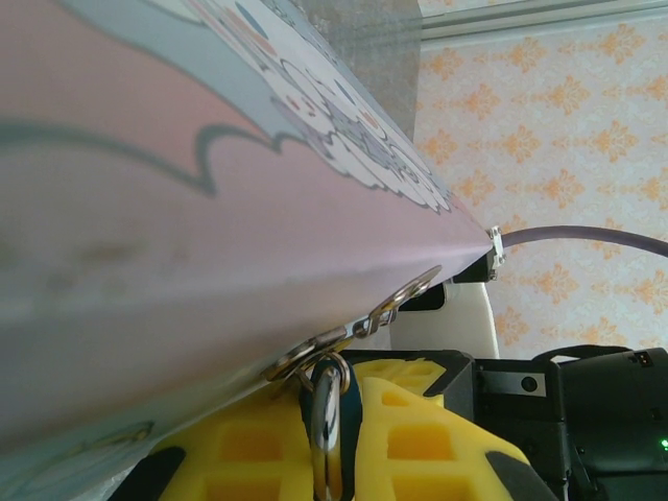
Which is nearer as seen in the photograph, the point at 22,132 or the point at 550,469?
the point at 22,132

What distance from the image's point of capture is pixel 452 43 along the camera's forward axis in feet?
2.244

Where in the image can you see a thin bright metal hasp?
(360, 326)

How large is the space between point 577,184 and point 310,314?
0.656 m

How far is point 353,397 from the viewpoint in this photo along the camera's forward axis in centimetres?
7.8

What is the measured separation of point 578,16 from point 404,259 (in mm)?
704

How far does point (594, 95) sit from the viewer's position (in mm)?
603

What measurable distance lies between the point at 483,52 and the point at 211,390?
2.448 ft

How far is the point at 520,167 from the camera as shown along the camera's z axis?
2.095 ft

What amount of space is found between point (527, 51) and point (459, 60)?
4.06 inches

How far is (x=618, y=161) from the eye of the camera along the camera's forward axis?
23.10 inches

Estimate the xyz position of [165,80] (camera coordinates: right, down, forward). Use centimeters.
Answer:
(-2.6, -2.8, 6.6)

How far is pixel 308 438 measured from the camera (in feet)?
0.231

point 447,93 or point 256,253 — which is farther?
point 447,93

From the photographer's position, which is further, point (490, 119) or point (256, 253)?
point (490, 119)

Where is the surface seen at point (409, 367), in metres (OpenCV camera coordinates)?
(0.031, 0.045, 0.158)

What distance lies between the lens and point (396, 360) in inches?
6.66

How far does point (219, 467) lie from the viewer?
0.066 metres
